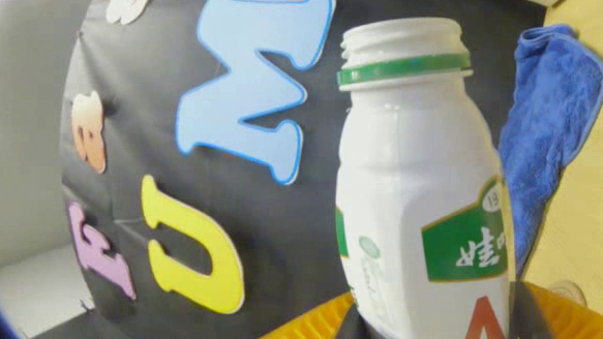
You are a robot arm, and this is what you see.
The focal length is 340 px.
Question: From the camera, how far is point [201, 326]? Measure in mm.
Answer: It's about 799 mm away.

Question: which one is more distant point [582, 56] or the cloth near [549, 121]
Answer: The cloth near [549, 121] is the more distant one.

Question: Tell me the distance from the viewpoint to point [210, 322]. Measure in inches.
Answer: Around 30.7 in.

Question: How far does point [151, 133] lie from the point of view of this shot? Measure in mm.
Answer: 744 mm from the camera.

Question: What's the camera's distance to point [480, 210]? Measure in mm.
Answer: Maybe 79 mm.

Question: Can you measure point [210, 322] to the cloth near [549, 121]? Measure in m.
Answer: Roughly 0.902 m in a straight line.

